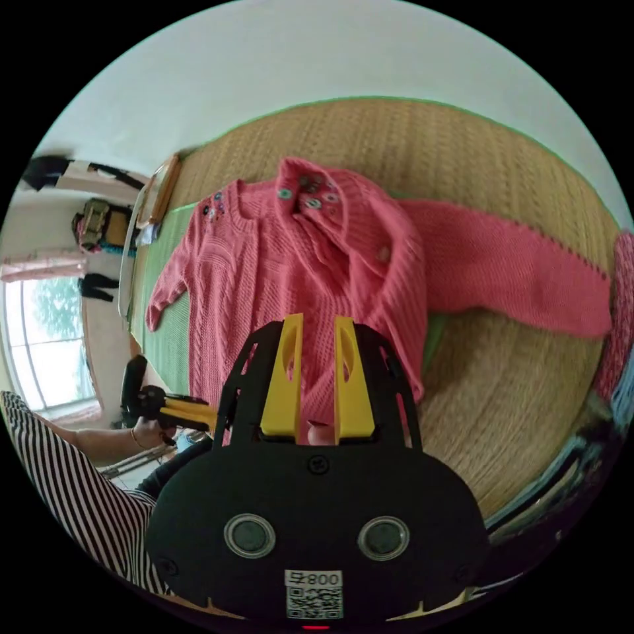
### How far is pixel (448, 299) from me, looking through this camera?
20.7 centimeters.

### depth from camera for pixel (364, 191)
20.2 centimeters.

### does pixel (316, 244) sit further than 52 centimeters away from the lens
Yes or no?
No.

### Compute the depth of pixel (347, 454) in camera coordinates.
4.8 centimeters.

